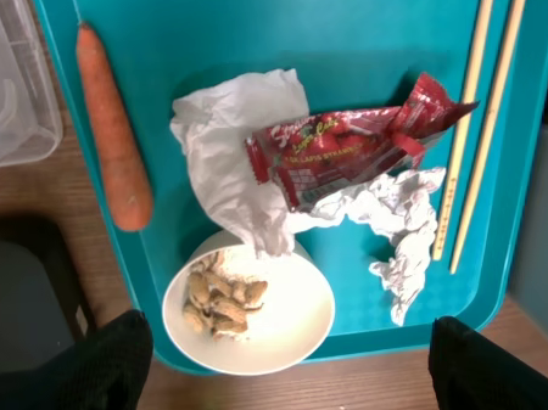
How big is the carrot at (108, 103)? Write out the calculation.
True size ≈ 12.5 cm
Edges: (93, 30), (136, 230)
Size in the image = √((136 - 93)² + (230 - 30)²) = 205 px
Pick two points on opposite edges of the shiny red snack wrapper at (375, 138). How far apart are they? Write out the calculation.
True size ≈ 13.7 cm
Edges: (257, 179), (476, 104)
Size in the image = √((476 - 257)² + (179 - 104)²) = 231 px
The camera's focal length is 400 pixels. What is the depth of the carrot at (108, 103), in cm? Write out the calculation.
Depth = focal length × true size / size in the image = 400 × 12.5 / 205 = 24.4 cm
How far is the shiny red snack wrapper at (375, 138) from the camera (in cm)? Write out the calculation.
Depth = focal length × true size / size in the image = 400 × 13.7 / 231 = 23.7 cm
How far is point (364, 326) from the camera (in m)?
0.352
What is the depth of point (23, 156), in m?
0.249
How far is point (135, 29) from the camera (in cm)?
23.2
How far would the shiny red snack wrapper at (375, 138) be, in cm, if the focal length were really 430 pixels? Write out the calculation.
Depth = focal length × true size / size in the image = 430 × 13.7 / 231 = 25.5 cm
